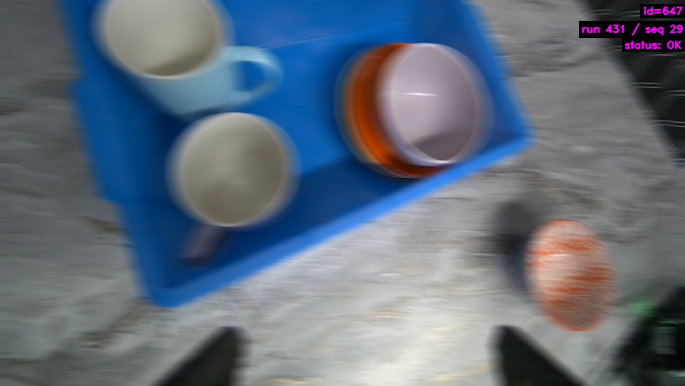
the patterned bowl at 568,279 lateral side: Right
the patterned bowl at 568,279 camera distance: 353 mm
